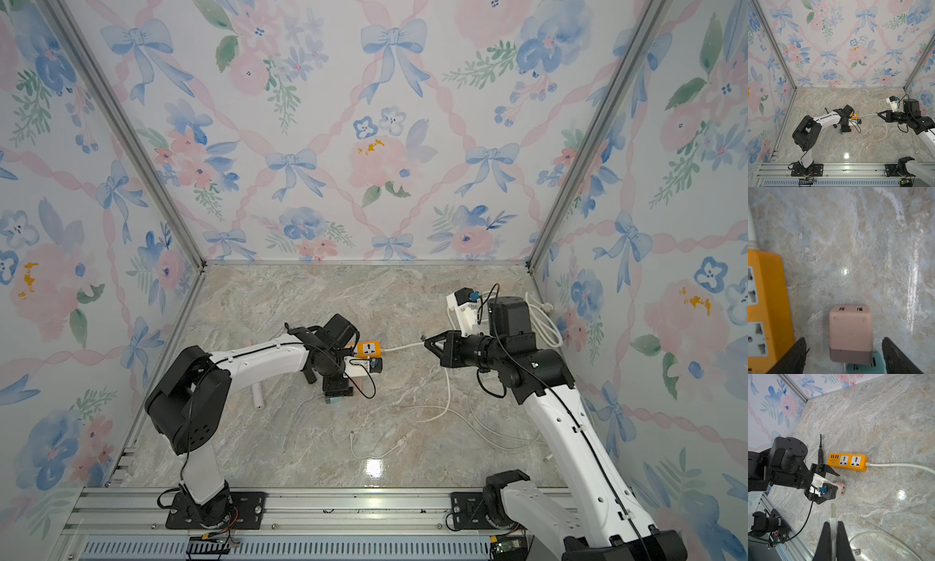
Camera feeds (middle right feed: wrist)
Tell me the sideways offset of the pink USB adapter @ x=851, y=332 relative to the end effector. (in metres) It comes to 0.006 m to the right.
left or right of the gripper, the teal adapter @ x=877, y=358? The answer is right.
